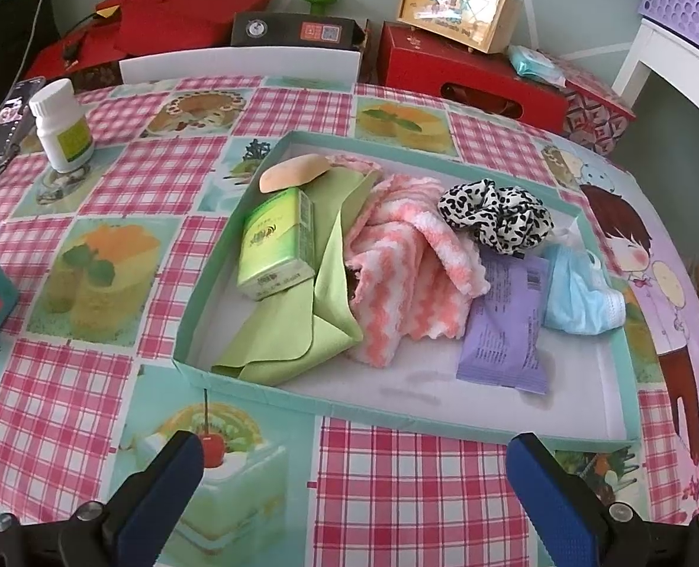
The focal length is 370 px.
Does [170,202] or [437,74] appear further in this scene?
[437,74]

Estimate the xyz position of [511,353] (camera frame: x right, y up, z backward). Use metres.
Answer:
(0.099, -0.041, -0.204)

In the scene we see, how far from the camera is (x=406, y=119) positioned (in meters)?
0.40

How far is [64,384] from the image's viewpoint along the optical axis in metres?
0.18

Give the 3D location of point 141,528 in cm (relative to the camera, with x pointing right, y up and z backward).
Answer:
(-4.7, -5.2, -5.7)

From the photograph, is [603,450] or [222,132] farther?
[222,132]

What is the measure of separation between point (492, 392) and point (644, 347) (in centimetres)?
17.6

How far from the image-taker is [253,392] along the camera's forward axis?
17.3 centimetres

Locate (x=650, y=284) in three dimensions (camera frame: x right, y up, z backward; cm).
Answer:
(31.6, 1.1, -28.7)

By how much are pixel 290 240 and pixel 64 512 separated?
211 mm

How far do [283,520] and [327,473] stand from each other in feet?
0.11

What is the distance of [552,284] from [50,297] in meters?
0.38

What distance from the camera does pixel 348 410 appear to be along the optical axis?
0.17 metres

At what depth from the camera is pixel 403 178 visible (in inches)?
10.97

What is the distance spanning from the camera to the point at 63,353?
19.0 centimetres

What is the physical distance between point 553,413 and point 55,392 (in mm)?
329

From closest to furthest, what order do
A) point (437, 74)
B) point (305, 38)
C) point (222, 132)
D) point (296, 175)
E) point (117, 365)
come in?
1. point (117, 365)
2. point (296, 175)
3. point (222, 132)
4. point (305, 38)
5. point (437, 74)

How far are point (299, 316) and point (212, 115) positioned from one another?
30.8 cm

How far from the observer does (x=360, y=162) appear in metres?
0.30

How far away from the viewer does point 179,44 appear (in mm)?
439

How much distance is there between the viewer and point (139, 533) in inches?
2.21

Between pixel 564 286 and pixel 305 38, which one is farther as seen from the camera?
pixel 305 38

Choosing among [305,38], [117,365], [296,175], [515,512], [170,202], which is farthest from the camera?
[305,38]
